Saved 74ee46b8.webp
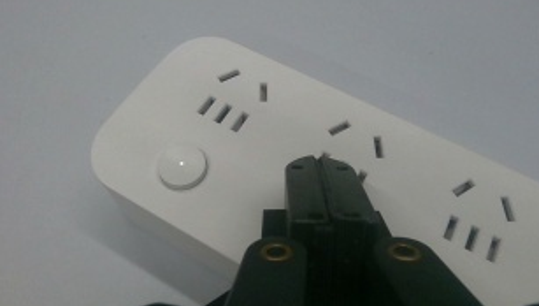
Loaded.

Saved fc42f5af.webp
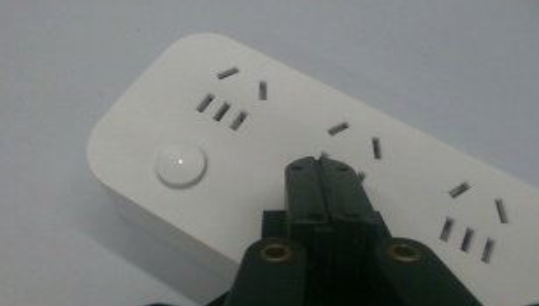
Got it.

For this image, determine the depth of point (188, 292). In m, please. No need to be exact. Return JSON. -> {"value_m": 0.13}
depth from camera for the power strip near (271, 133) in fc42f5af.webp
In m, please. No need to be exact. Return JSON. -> {"value_m": 0.12}
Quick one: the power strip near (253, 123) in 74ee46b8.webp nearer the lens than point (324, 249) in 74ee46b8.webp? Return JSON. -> {"value": false}
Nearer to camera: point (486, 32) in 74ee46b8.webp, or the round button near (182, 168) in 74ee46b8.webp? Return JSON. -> {"value": "round button near (182, 168) in 74ee46b8.webp"}
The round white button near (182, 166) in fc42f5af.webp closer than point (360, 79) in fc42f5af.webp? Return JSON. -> {"value": true}
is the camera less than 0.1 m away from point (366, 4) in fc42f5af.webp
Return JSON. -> {"value": false}
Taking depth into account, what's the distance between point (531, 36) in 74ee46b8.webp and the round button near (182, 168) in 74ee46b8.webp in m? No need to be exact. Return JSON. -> {"value_m": 0.19}
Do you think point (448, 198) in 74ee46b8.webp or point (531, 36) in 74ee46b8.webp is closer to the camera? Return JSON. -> {"value": "point (448, 198) in 74ee46b8.webp"}
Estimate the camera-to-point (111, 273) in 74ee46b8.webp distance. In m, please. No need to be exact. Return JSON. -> {"value_m": 0.13}
